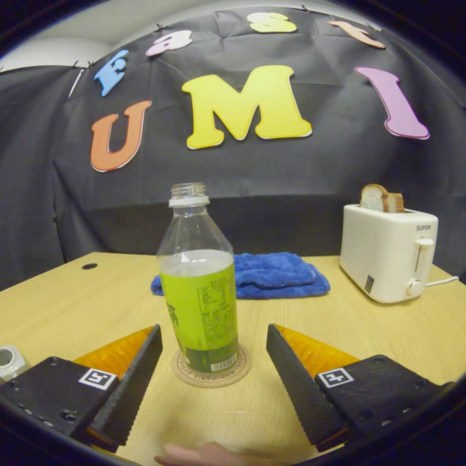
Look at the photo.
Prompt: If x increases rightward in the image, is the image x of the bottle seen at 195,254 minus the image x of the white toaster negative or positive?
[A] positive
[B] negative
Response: [B] negative

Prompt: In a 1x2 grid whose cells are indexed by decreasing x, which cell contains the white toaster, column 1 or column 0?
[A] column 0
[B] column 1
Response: [A] column 0

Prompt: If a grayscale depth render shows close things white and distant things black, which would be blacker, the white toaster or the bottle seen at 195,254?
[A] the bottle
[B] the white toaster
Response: [B] the white toaster

